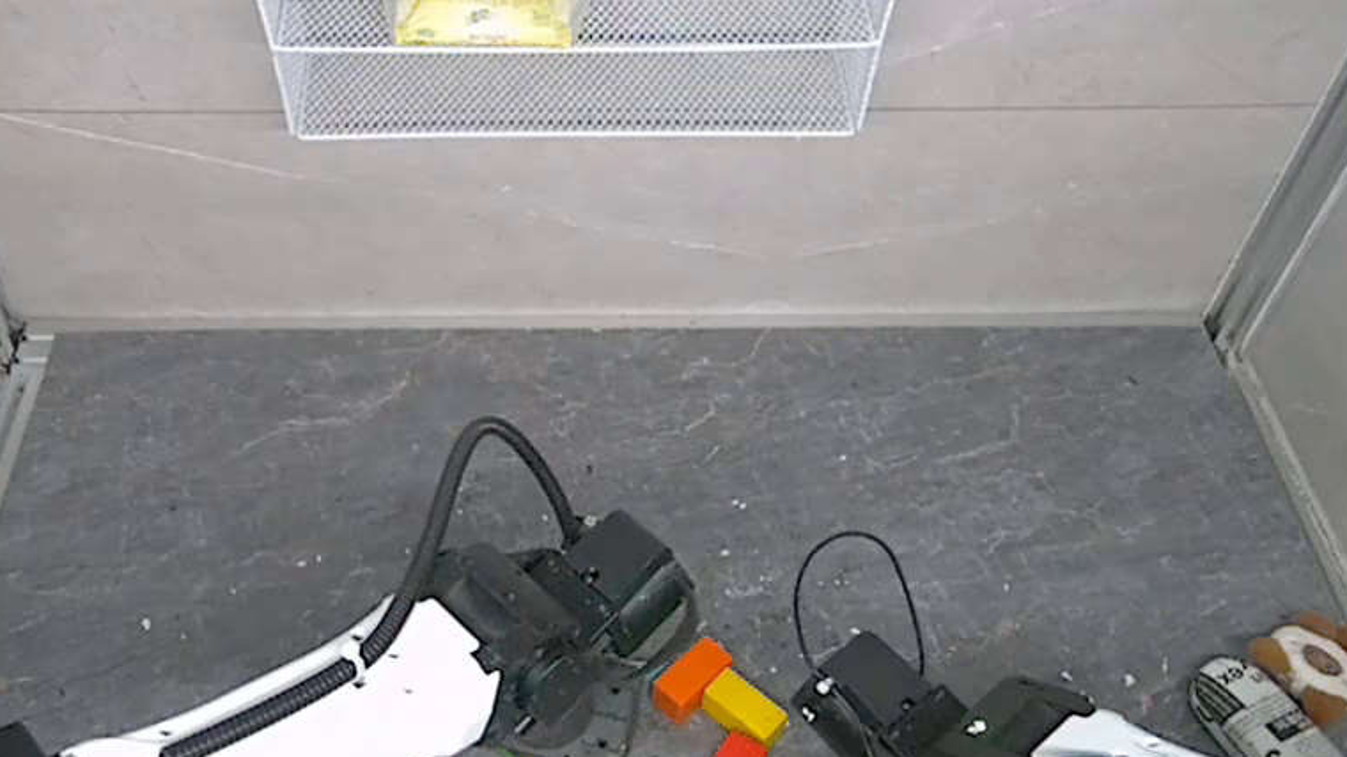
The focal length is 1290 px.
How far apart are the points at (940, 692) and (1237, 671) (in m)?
0.395
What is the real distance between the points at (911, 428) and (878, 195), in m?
0.211
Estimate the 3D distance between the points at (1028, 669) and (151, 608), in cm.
69.4
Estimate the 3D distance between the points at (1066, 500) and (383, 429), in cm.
59.6
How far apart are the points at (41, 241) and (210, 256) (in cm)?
15.5
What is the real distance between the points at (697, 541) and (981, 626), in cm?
23.4
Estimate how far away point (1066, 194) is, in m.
1.160
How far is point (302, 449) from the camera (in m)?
1.142
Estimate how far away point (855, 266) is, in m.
1.220
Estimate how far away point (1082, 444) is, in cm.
115.0
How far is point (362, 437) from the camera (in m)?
1.155
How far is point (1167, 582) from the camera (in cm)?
105.4
